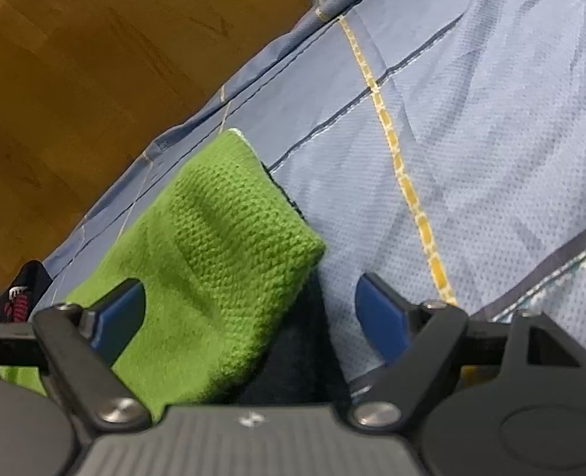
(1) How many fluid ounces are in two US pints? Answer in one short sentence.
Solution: Two US pints are 32 US fluid ounces.
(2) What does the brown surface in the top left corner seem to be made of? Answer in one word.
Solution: Wood
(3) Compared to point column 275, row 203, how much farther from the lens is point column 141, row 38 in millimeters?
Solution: Roughly 317 mm.
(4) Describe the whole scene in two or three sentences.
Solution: A bright green, textured piece of fabric lies on a light blue sheet with yellow and dark stripes, with something dark beneath it. The fingers of a dark gripper with blue pads reach in from the bottom of the view. A brown wooden surface fills the top left corner, and a bit of dark fabric with some red shows at the left edge.
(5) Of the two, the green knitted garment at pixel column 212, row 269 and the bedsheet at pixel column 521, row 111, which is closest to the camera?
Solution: The bedsheet, I think.
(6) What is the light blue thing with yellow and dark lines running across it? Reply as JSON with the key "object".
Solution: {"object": "sheet"}
